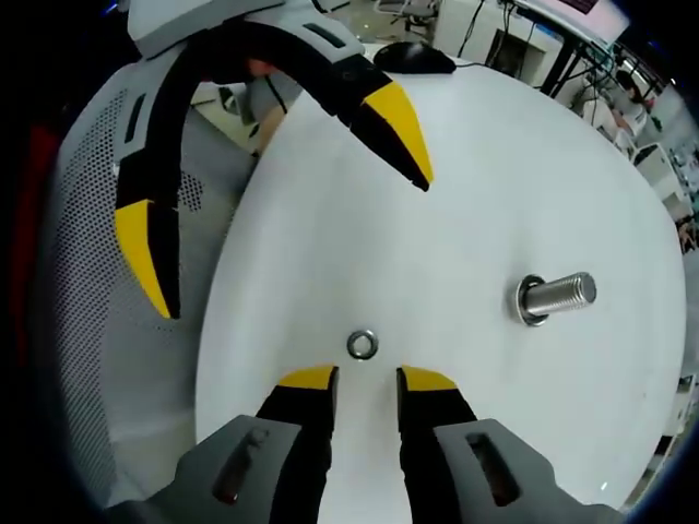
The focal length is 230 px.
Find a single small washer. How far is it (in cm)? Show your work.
Pixel: (360, 345)
Edges: (346, 344), (378, 344)
Span in the image = 378 - 346 = 32 px
Actual span: about 2.0 cm
Depth = focal length * actual span / span in the image = 230 * 2.0 / 32 = 14.4 cm
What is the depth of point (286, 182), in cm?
17.2
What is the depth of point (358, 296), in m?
0.147
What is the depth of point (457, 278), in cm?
14.7
